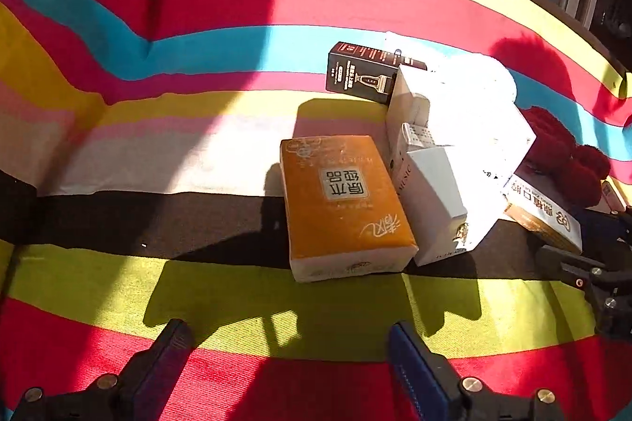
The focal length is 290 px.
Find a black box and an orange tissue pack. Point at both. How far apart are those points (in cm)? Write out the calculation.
Black box: pixel (364, 72), depth ≈ 20.1 cm
Orange tissue pack: pixel (343, 206), depth ≈ 12.0 cm
Gap across the image ≈ 13.0 cm
Depth gap = 20.1 - 12.0 = 8.1 cm
Distance = sqrt(gap across the image^2 + depth gap^2) = sqrt(13.0^2 + 8.1^2) = 15.3 cm
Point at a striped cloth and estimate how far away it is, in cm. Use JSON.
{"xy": [105, 211], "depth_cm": 15.7}
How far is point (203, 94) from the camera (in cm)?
22.8
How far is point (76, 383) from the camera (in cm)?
10.2
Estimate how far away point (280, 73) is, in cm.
25.0
